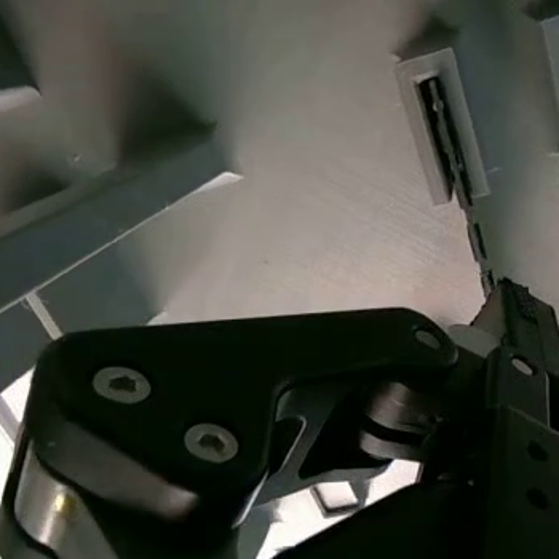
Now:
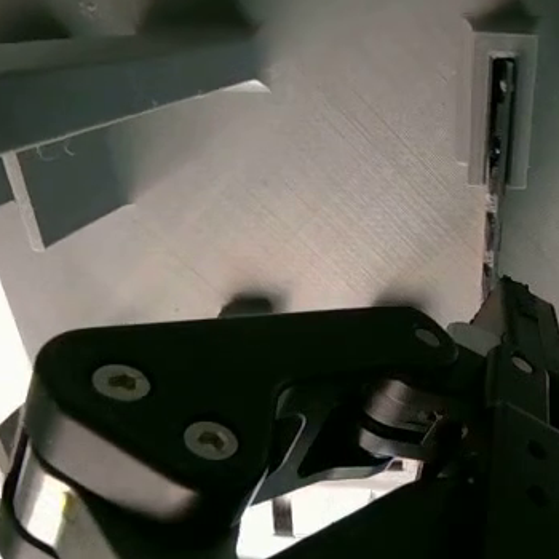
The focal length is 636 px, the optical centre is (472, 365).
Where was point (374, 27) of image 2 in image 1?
[313, 89]
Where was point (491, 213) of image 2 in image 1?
[475, 224]
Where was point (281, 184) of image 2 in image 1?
[280, 256]
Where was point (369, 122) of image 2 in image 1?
[337, 175]
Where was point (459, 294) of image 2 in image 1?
[472, 308]
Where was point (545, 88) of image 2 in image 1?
[488, 90]
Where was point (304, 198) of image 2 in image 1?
[303, 263]
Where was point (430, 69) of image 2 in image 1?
[375, 109]
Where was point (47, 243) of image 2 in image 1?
hidden
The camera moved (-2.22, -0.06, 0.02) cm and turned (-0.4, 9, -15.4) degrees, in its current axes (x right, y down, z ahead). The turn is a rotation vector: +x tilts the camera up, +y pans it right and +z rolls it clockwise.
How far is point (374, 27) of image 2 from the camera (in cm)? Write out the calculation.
Match in image 1: (313, 89)
Lens distortion: small
With the camera's turn undone = (313, 89) rotated by (0.4, -9, 15.4) degrees = (288, 24)
Parallax in x = 288 − 374 = -86 px
Pixels from centre = 288 − 472 = -184 px
Depth = (focal length × move right − pixels from centre × move ahead) / parallax = (636 × (-2.22) − (-184) × 0.02) / (-86) = (-1411.92 − (-3.68)) / (-86) = -1408.24 / (-86) = 16.4 cm
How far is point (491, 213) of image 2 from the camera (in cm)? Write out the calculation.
Match in image 1: (475, 224)
Lens distortion: small
With the camera's turn undone = (475, 224) rotated by (0.4, -9, 15.4) degrees = (414, 211)
Parallax in x = 414 − 491 = -77 px
Pixels from centre = 414 − 472 = -58 px
Depth = (focal length × move right − pixels from centre × move ahead) / parallax = (636 × (-2.22) − (-58) × 0.02) / (-77) = (-1411.92 − (-1.16)) / (-77) = -1410.76 / (-77) = 18.3 cm
